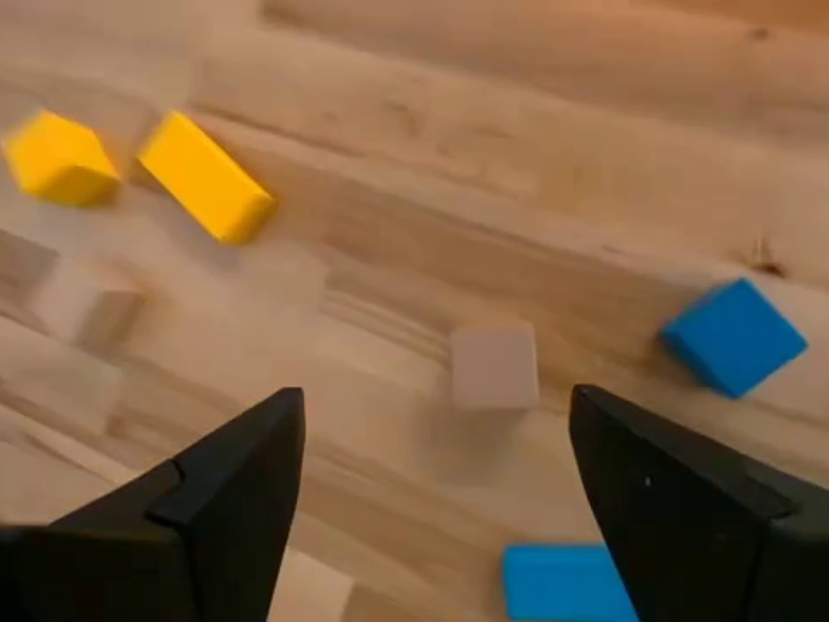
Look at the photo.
> With the origin at the yellow block @ x=220, y=196 and x increasing to the right in the image, is the blue block @ x=562, y=581's x coordinate negative or positive?
Positive
> To shift the view from the blue cube @ x=731, y=337 toward the yellow block @ x=220, y=196, should the camera pan left or right?
Left
> If the blue cube @ x=731, y=337 were shoved straight away from the plain tan block @ x=493, y=346, which way would it slide in the camera's view, left or right?
Right
> If a printed copy of the photo were rotated by 180 degrees once, where would the blue block @ x=562, y=581 be, left or right?
Left
